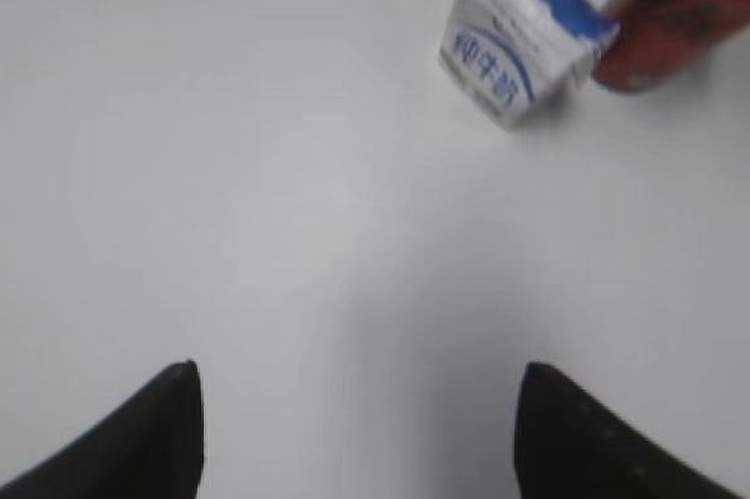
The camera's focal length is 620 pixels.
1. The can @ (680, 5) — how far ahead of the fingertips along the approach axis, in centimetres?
18.2cm
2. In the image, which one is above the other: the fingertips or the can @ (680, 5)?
the can @ (680, 5)
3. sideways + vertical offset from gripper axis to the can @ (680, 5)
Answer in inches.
right 5.4in, then up 2.9in
